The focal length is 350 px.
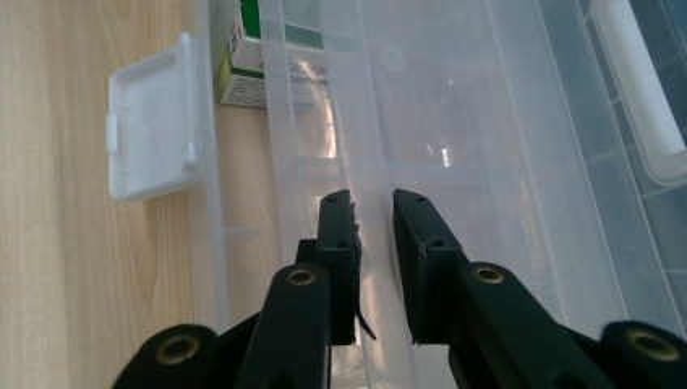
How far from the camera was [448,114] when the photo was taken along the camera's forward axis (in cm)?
20.0

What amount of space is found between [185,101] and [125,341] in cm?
14.1

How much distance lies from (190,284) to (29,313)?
0.076 meters

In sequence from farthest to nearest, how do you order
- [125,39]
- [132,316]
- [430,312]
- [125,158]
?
[125,39] → [132,316] → [125,158] → [430,312]

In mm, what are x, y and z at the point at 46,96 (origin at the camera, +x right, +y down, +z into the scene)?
(-176, -58, 207)

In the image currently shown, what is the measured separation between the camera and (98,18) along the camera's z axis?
0.232 meters

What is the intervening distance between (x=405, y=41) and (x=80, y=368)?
24.7cm

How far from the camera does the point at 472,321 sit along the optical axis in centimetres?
6.4

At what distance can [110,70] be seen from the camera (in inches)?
9.00

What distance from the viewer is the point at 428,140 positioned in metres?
0.189

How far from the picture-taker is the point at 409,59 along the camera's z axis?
0.636 ft

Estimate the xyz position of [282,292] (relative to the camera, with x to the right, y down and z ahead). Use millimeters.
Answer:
(-11, 19, 67)

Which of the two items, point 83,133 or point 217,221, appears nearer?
point 217,221

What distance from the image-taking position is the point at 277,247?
0.254 meters

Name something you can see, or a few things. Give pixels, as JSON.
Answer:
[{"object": "clear plastic box", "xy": [452, 122]}]

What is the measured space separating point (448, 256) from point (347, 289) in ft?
0.077

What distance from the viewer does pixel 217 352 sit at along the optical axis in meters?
0.058

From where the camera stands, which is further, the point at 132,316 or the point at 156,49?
the point at 156,49
